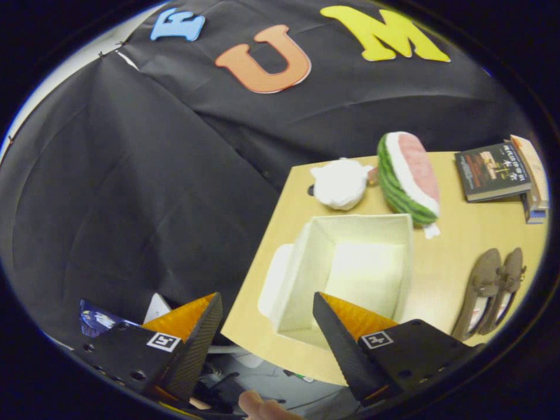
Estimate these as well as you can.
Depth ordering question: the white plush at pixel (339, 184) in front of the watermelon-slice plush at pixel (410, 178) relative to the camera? nope
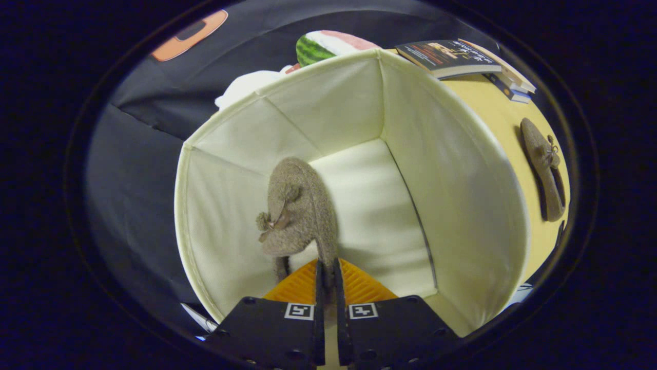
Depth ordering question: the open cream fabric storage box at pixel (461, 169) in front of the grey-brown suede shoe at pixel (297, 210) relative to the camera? yep
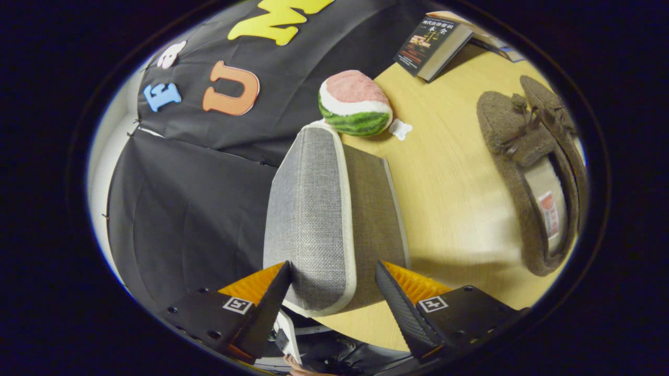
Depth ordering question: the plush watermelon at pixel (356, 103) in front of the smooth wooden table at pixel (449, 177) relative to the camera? nope
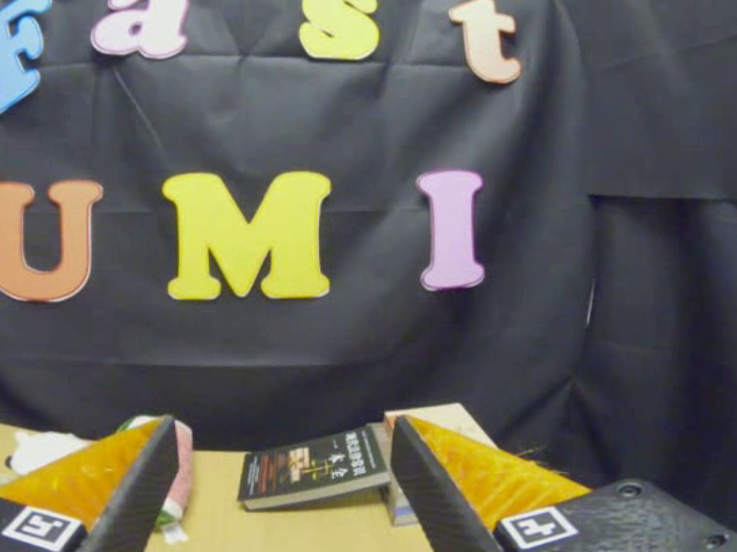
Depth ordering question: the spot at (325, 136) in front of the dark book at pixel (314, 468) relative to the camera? nope
